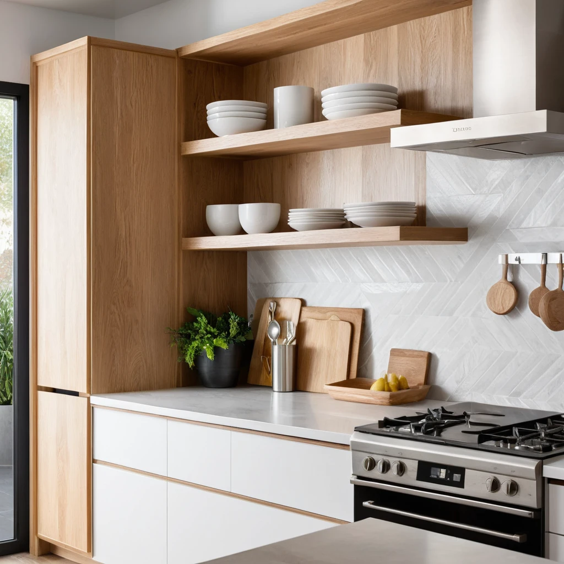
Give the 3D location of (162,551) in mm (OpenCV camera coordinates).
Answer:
(-474, 1071, 3209)

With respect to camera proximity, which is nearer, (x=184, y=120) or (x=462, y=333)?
(x=462, y=333)

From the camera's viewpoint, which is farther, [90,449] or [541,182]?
[90,449]

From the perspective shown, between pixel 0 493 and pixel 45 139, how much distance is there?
170 cm

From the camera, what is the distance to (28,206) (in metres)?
3.90

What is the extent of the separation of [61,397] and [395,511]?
1.86 meters

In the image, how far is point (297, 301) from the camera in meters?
3.66

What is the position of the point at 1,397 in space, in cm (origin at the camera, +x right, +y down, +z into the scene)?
(-136, 56, 390)

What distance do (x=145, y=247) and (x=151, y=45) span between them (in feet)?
4.05

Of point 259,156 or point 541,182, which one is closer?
point 541,182

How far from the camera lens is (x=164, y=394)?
3479 mm

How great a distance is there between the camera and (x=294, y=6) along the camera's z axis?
354 centimetres

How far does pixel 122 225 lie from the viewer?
11.7 ft

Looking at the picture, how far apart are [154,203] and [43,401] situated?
1.07m

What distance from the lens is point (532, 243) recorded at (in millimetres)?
2820

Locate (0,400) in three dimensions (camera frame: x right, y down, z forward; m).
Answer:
(-1.36, 0.57, 3.90)

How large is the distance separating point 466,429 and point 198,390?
4.92 feet

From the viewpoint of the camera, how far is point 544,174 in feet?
9.17

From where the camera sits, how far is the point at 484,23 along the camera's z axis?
2592mm

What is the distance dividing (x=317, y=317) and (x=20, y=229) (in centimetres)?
151

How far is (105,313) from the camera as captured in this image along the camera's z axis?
3.52 m
